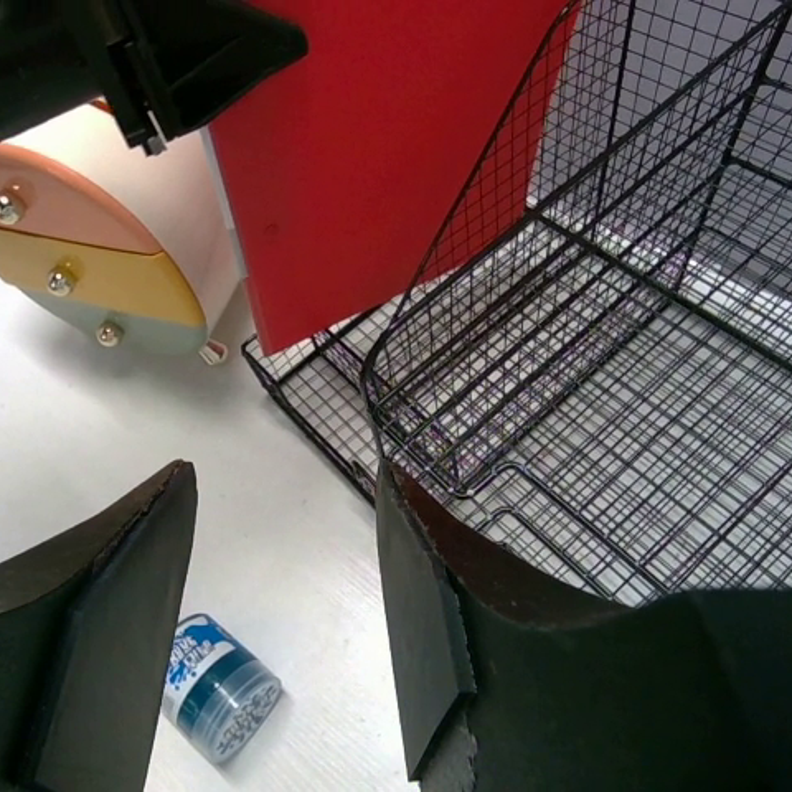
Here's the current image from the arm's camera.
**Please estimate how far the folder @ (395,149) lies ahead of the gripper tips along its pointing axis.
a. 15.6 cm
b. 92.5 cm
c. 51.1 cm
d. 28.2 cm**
d

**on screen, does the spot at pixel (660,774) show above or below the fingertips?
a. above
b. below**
b

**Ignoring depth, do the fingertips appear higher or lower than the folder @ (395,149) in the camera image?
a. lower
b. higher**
a

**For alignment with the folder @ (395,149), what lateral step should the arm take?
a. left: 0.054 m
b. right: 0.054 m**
b

